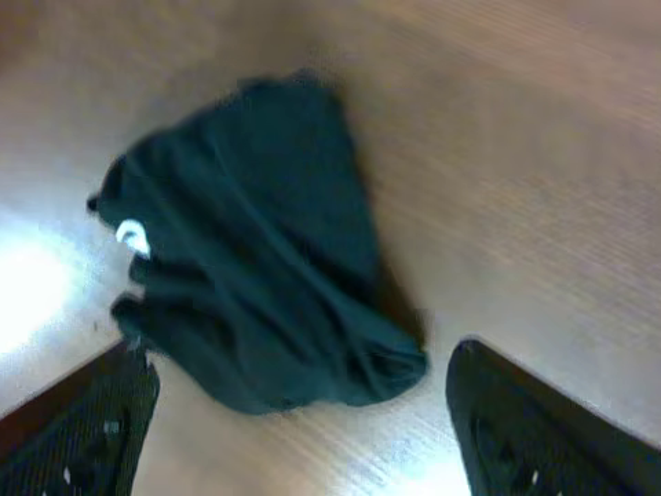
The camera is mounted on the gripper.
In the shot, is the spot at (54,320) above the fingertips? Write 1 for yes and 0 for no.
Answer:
1
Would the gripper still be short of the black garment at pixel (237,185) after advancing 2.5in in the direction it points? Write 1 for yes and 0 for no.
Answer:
1
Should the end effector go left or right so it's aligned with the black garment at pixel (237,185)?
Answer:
left
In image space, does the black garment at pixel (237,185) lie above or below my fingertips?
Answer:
above
